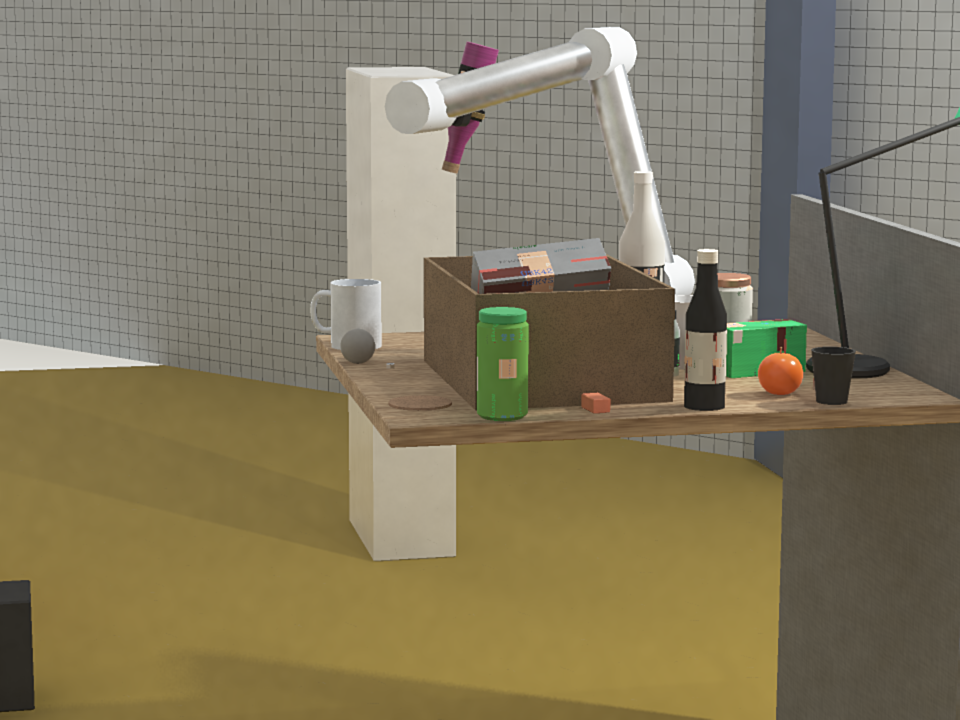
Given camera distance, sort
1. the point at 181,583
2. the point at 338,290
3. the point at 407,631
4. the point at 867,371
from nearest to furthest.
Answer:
the point at 867,371 → the point at 338,290 → the point at 407,631 → the point at 181,583

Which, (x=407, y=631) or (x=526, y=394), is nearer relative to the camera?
(x=526, y=394)

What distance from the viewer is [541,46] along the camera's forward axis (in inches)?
258.55

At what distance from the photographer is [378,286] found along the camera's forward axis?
3.647 m

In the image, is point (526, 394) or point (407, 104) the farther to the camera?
point (407, 104)

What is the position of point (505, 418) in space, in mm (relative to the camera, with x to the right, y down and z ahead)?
(36, 83, 3090)

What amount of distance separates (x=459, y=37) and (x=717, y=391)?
3.753 meters

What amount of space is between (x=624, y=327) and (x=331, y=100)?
4047mm

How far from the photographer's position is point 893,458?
3.512 metres

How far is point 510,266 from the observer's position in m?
3.281

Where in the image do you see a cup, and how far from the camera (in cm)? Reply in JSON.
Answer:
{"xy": [832, 374], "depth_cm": 319.8}

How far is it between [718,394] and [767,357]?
0.148 meters

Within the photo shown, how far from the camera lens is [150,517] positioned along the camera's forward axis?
566.0 centimetres

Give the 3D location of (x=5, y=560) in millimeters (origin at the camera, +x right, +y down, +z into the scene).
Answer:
(-1145, 484, 5256)

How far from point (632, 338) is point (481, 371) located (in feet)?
0.824

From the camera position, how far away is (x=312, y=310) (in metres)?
3.677

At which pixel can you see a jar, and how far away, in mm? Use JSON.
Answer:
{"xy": [502, 364], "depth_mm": 3075}

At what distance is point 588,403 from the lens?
3162mm

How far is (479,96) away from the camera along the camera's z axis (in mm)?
3633
